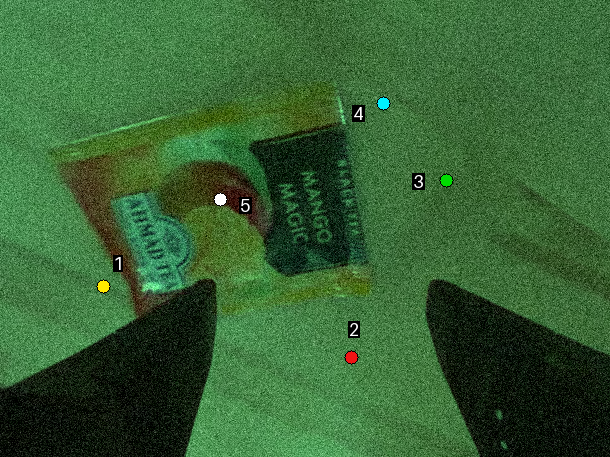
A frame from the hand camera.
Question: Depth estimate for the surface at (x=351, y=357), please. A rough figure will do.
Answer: 14cm

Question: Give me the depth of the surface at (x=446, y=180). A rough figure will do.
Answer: 11cm

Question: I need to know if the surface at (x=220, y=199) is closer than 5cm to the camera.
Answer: nope

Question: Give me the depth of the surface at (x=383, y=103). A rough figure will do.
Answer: 10cm

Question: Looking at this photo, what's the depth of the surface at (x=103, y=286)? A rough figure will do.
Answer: 13cm

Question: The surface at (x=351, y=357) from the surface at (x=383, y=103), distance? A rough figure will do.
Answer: 8cm

